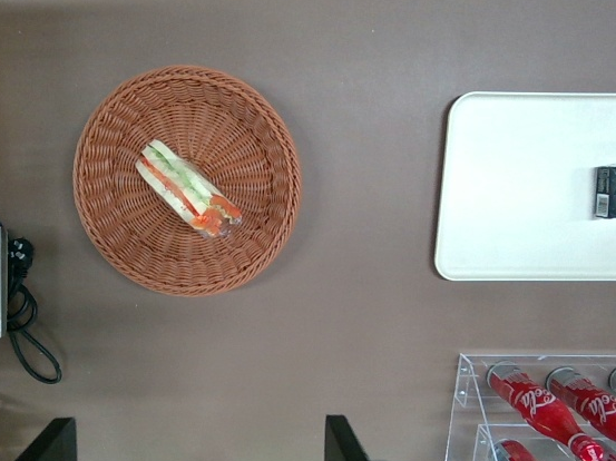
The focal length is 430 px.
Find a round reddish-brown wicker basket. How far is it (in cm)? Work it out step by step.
Location: (116, 244)
Opposite edges: (72, 180), (301, 180)
Size in pixels = 301 - 72 = 229 px
Physical size ≈ 29.1 cm
Distance = focal length × physical size / size in pixels = 430 × 29.1 / 229 = 54.6 cm
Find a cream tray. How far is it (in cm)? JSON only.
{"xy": [516, 199], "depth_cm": 61.8}
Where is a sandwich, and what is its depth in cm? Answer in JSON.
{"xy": [187, 189], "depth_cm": 49.9}
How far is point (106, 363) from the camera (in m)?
0.668
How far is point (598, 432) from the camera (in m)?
0.632
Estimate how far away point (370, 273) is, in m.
0.641
